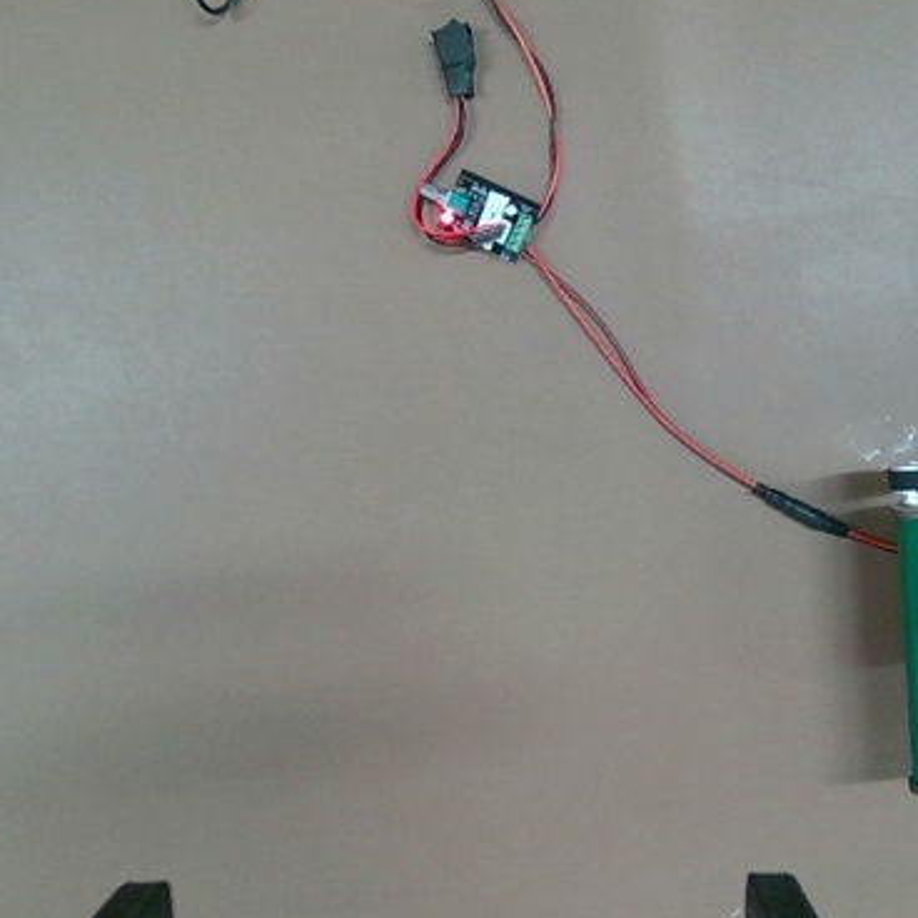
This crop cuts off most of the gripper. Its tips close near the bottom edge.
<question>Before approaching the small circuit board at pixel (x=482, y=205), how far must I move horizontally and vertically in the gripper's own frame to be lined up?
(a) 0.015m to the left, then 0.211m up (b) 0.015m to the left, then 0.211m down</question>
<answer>(a)</answer>
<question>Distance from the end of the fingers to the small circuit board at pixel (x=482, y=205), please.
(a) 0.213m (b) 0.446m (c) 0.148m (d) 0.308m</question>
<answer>(b)</answer>
